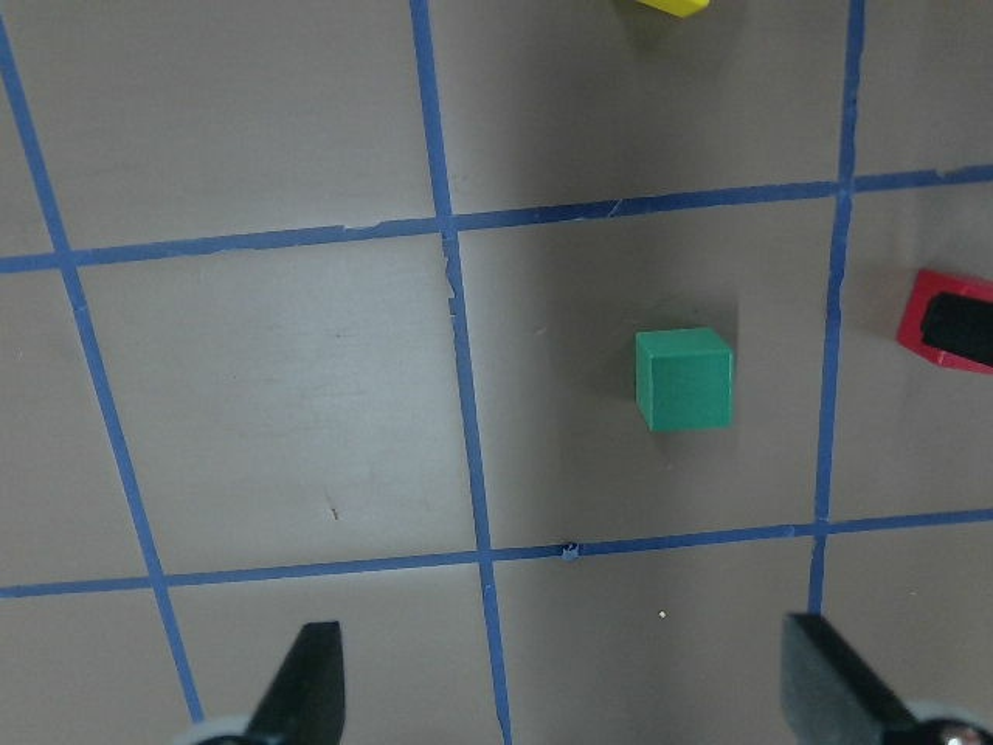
Which way is the red block from the hand, and how far along each of the hand's axes in metres? Roughly is fine. Leave out the unit. Use signs: + is right and down and forward.
Answer: [0.25, -0.08, 0.30]
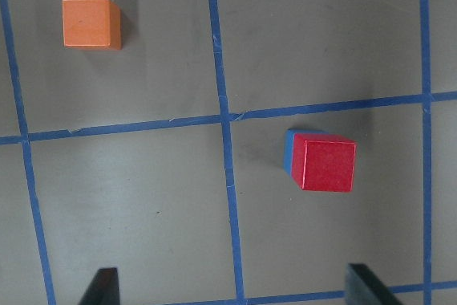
Which way is the red block @ x=324, y=157 from the hand, and how far along each of the hand's axes in metres? Roughly is fine. Leave out the unit. Use signs: + is right and down and forward.
Answer: [0.10, -0.02, 0.19]
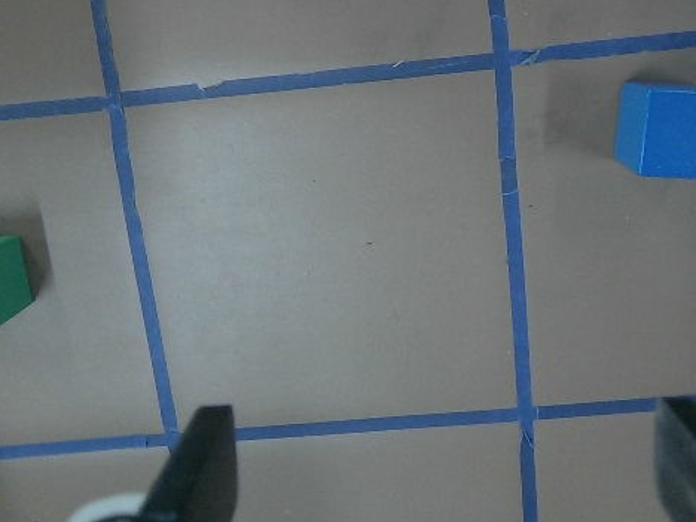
Which way is the blue block @ x=675, y=130 from the hand, and how far along each of the hand's axes in metres? Roughly is fine. Leave out the unit. Count right and down and forward as positive.
Answer: [0.14, -0.05, 0.22]
